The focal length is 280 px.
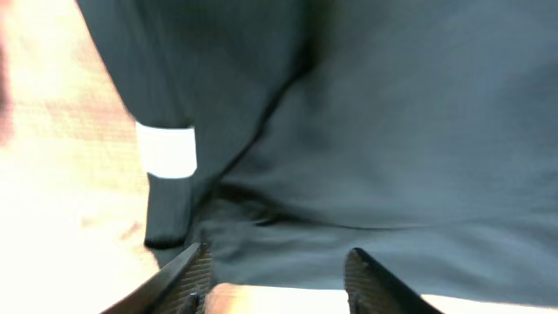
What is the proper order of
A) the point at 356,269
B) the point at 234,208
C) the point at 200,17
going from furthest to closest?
the point at 234,208
the point at 200,17
the point at 356,269

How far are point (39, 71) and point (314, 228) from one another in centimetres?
18.1

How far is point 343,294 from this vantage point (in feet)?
0.776

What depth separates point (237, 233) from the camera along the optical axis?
199mm

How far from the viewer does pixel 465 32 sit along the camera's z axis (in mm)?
123

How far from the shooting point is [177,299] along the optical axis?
0.070 metres

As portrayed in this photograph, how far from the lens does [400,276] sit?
219 mm

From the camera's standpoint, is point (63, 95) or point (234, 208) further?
point (234, 208)

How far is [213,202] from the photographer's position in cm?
18.8

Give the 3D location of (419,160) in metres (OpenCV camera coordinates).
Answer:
(0.079, 0.001, 0.160)

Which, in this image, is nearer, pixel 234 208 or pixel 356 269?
pixel 356 269

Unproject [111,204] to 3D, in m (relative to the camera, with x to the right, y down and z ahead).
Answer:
(-0.116, 0.032, 0.194)

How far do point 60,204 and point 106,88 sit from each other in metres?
0.105

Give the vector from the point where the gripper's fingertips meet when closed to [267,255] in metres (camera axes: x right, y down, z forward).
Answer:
(-0.008, 0.039, 0.116)

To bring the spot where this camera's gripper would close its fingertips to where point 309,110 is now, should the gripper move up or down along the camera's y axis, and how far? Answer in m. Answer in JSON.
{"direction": "up", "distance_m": 0.058}

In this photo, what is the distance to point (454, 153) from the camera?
0.157 m

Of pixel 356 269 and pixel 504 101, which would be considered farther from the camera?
pixel 504 101

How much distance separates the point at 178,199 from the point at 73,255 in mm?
121

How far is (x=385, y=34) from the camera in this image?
12.6 centimetres

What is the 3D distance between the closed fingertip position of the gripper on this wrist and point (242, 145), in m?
0.080

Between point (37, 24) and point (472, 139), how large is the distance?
0.737 feet

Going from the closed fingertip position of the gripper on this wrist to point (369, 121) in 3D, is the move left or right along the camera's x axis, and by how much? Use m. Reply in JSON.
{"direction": "right", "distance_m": 0.048}

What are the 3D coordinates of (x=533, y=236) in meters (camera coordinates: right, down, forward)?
(0.170, 0.053, 0.188)

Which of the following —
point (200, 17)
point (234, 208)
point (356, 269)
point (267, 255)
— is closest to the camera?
point (356, 269)

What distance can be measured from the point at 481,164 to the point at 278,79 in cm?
12.4

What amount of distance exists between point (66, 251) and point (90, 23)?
0.187m

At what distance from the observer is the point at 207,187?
0.180m
